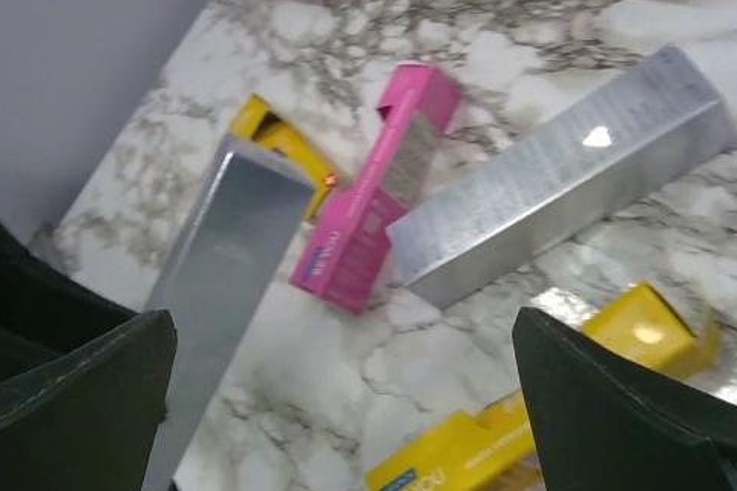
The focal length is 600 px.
Input: When the long silver-grey toothpaste carton near (653, 123) is moved to the pink carton near (339, 266), does it go right or left in the photo?
Output: left
Input: From this view, does the long silver-grey toothpaste carton near (653, 123) appear narrower than 2cm? Write 1 for yes and 0 for no.
Output: 0
Input: Up or down in the image: which way must the pink carton near (339, 266) move to reach the long silver-grey toothpaste carton near (653, 123)?
Output: up
